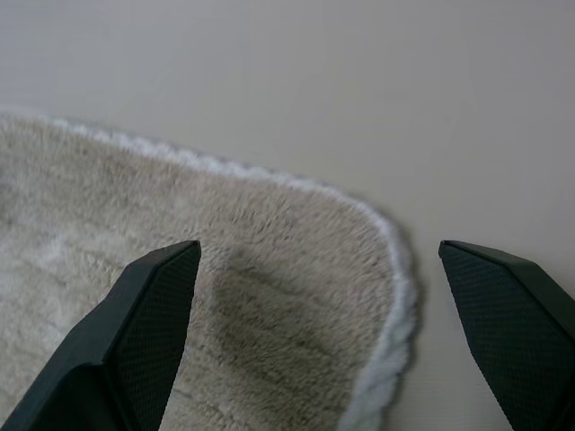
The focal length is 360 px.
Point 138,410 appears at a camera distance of 0.062 metres.
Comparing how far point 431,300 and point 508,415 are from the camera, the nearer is point 508,415.
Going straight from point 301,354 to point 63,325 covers 0.075 metres.
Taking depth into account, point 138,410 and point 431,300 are 0.074 metres apart.
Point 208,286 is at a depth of 0.108 metres.
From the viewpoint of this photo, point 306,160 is 0.114 metres away.
